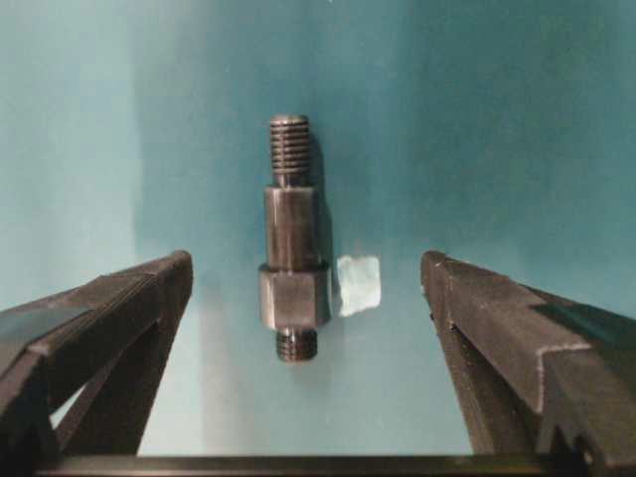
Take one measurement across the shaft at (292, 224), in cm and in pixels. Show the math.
Physical size ≈ 6.5 cm
Edge pixels: (288, 116), (298, 361)
Size in pixels = √((298 − 288)² + (361 − 116)²) = 245 px
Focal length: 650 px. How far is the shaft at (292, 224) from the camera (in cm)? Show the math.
Distance from the camera = focal length × physical size ÷ size in pixels = 650 × 6.5 ÷ 245 = 17.2 cm
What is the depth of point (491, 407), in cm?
12.5
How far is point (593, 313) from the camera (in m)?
0.10
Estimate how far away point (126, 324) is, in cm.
11.9
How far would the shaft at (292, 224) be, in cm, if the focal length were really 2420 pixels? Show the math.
Distance from the camera = focal length × physical size ÷ size in pixels = 2420 × 6.5 ÷ 245 = 64.2 cm
